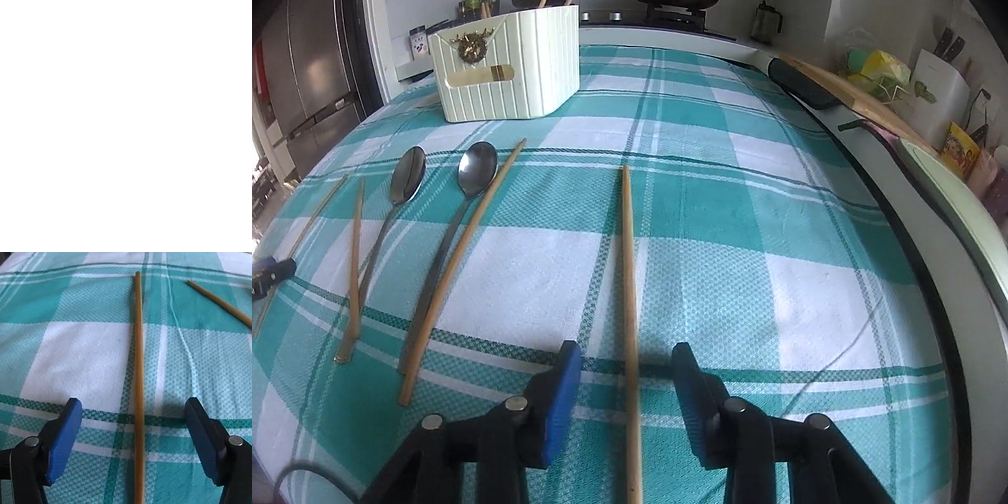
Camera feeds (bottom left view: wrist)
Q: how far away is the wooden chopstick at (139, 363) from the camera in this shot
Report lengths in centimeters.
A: 14.1
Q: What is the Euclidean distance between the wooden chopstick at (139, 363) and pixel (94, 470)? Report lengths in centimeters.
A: 7.8
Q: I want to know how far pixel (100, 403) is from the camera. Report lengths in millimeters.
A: 130
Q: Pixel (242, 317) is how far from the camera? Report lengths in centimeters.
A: 15.4
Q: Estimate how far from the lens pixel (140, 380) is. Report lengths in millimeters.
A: 135
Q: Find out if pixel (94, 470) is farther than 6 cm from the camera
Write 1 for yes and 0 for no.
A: 1
